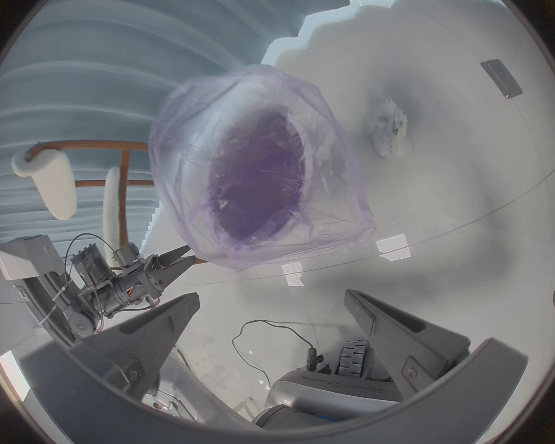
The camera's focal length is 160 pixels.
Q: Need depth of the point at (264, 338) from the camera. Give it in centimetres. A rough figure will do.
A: About 59 cm.
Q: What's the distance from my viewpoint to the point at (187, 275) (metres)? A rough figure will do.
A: The camera is 1.03 m from the point at (187, 275).
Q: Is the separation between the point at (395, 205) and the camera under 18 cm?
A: no
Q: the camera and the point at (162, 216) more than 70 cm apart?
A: yes
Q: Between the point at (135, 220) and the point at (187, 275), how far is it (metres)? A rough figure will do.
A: It's about 0.88 m.
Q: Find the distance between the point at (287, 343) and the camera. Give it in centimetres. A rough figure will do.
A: I'd say 52 cm.
